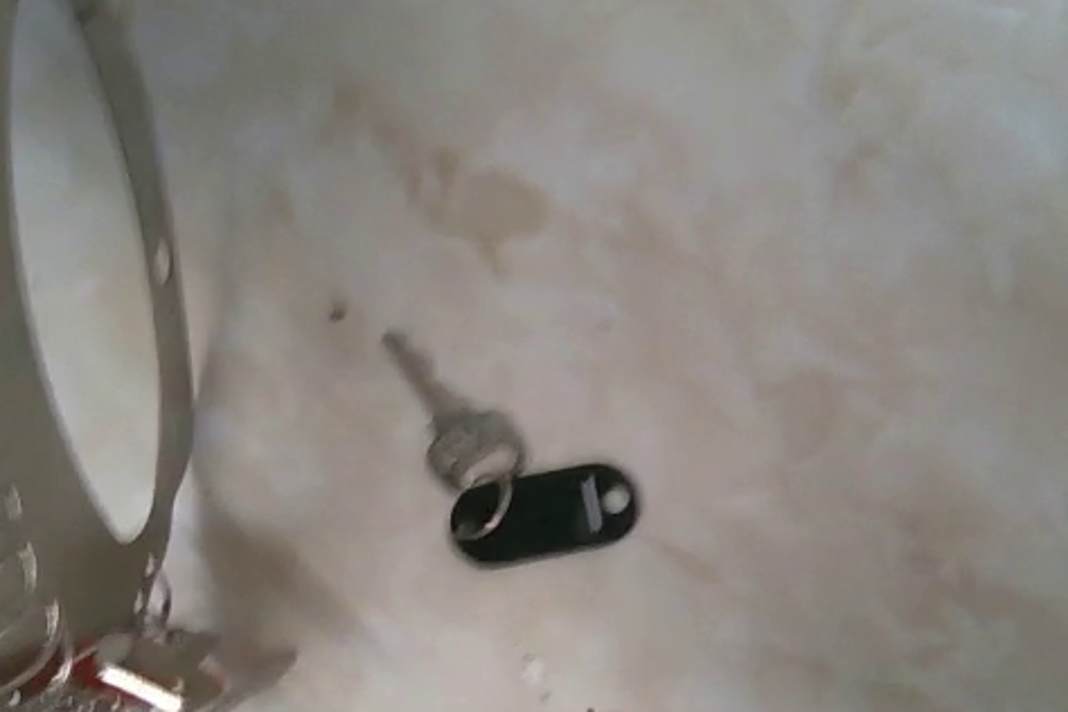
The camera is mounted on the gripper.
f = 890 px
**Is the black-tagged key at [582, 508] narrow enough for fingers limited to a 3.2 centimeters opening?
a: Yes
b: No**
a

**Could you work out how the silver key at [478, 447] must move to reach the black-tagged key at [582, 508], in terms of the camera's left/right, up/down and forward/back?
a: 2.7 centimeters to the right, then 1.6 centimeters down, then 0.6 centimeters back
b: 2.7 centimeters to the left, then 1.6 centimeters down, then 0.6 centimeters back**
a

